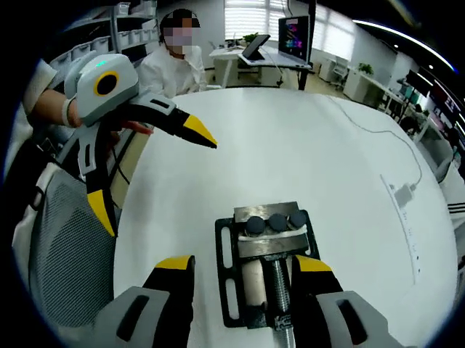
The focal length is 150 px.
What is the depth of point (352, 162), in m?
0.28
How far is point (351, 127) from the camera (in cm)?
37.3
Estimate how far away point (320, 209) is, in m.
0.22
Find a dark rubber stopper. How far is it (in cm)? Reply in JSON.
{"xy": [298, 217], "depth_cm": 14.9}
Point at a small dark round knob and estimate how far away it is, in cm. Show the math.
Position in the image: (256, 224)
Endpoints: (245, 225), (264, 225)
Size in the image = 264 - 245 = 19 px
True size ≈ 1.9 cm
Depth = focal length · true size / size in the image = 150 · 1.9 / 19 = 15.0 cm
